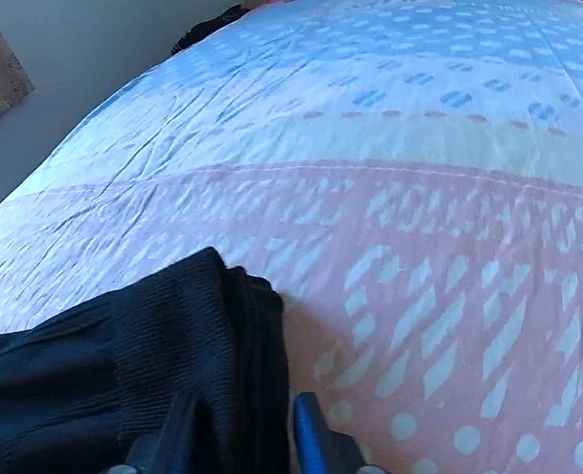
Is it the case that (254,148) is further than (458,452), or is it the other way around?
(254,148)

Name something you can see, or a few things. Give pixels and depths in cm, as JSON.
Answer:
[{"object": "pants", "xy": [117, 392], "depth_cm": 11.9}]

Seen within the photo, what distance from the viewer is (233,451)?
9.2 cm

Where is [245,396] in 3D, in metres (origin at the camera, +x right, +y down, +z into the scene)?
(-0.014, 0.050, 0.110)

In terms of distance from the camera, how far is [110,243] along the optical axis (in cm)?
26.1

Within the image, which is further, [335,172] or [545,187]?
[335,172]

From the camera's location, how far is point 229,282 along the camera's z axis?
5.49 inches

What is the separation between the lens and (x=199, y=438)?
0.310ft

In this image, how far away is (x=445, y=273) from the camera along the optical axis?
164 mm

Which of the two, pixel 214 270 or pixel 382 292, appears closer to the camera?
pixel 214 270

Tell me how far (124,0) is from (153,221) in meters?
1.84

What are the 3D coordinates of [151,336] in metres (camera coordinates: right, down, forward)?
(-0.051, 0.036, 0.127)

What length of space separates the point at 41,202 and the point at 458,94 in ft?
1.51

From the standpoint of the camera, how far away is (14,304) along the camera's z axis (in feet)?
0.80

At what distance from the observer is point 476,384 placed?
4.85 inches

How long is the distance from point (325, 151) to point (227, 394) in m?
0.20

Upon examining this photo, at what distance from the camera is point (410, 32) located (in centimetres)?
48.1

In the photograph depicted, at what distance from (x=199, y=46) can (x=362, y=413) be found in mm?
909
